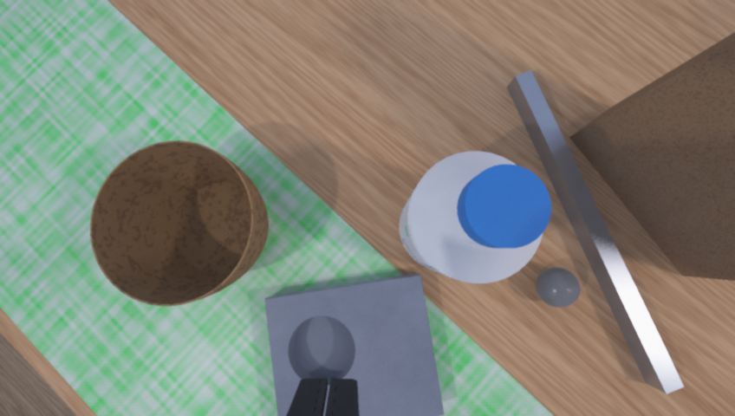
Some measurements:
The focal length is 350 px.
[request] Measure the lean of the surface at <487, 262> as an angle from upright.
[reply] Approx. 35°
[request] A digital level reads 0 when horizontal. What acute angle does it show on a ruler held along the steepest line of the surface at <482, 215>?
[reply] Approx. 0°
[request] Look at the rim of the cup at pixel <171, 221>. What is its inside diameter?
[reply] Approx. 8.9 cm
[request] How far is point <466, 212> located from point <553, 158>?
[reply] Approx. 15.2 cm
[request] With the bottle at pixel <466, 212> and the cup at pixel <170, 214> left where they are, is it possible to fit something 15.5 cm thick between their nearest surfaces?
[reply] Nope
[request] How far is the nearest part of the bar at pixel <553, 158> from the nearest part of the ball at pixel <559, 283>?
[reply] Approx. 2.0 cm
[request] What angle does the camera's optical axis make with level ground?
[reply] Approx. 83°
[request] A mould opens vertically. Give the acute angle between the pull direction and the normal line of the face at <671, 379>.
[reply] Approx. 0°
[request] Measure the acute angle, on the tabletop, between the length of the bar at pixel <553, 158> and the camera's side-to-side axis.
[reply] Approx. 68°
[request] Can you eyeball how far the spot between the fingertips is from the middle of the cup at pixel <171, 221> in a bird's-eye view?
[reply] Approx. 11.3 cm
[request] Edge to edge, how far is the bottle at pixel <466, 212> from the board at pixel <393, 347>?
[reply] Approx. 0.6 cm
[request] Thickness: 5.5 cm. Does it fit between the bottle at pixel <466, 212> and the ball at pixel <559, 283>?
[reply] Nope
